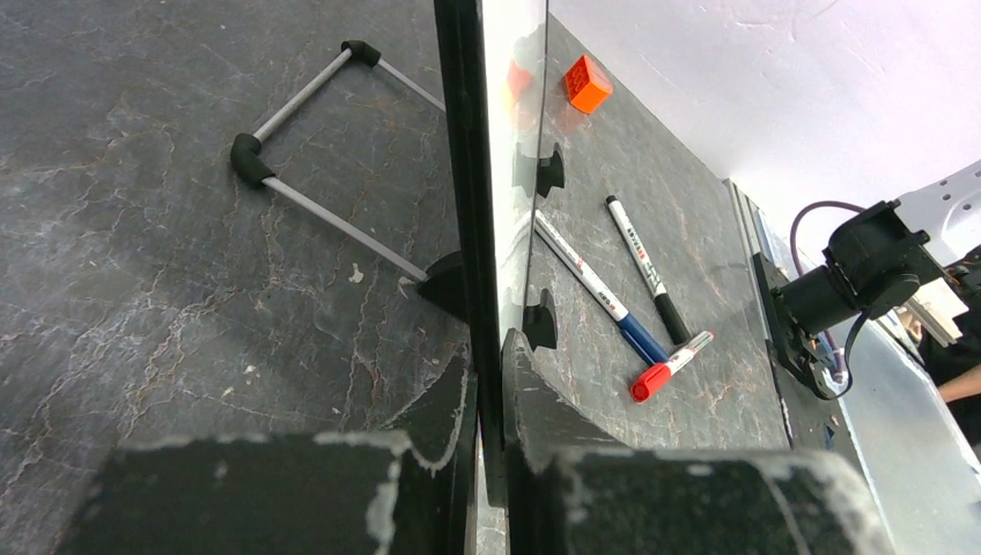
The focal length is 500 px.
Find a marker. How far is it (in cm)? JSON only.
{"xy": [676, 326], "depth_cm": 37.9}
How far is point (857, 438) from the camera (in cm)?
50.3
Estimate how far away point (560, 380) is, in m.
0.271
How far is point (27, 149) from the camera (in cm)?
16.6
